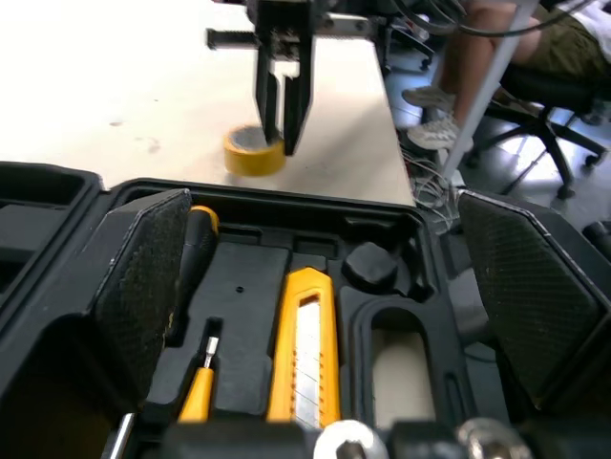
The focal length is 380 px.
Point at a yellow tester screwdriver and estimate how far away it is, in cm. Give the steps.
Position in the image: (304, 397)
Edge pixels: (276, 344), (337, 351)
Apparent size = sqrt((337 - 276)^2 + (351 - 344)^2) = 61 px
True size ≈ 2.8 cm
Depth = focal length * true size / apparent size = 380 * 2.8 / 61 = 17.4 cm
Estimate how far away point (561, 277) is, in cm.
6.3
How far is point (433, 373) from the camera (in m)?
0.16
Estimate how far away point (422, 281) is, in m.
0.20
